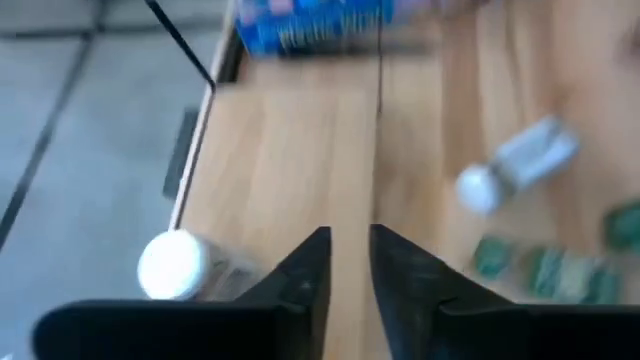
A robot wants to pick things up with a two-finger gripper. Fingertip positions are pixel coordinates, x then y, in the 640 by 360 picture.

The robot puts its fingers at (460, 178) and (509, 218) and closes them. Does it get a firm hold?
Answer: No

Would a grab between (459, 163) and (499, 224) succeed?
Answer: No

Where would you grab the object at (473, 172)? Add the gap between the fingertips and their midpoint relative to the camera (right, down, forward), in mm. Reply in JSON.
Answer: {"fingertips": [[496, 145], [539, 193]], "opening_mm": 63, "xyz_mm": [197, -14, 324]}

